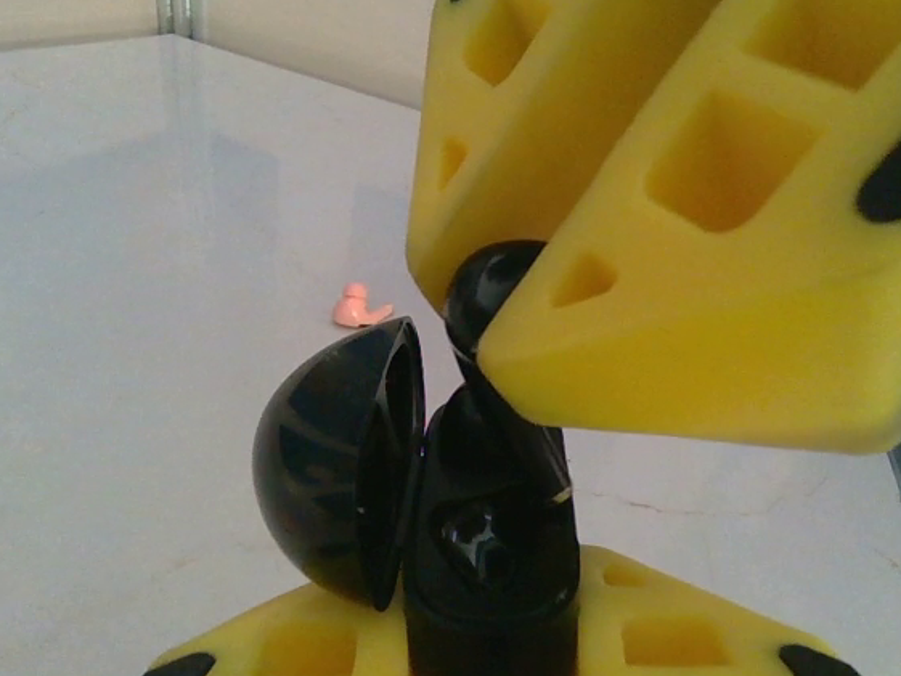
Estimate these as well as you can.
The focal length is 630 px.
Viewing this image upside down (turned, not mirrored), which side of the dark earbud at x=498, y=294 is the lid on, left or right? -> right
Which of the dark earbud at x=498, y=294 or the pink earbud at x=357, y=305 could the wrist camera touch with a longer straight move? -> the pink earbud
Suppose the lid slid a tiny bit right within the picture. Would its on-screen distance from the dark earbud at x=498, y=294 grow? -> no
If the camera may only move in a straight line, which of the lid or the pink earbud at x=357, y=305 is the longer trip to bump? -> the pink earbud
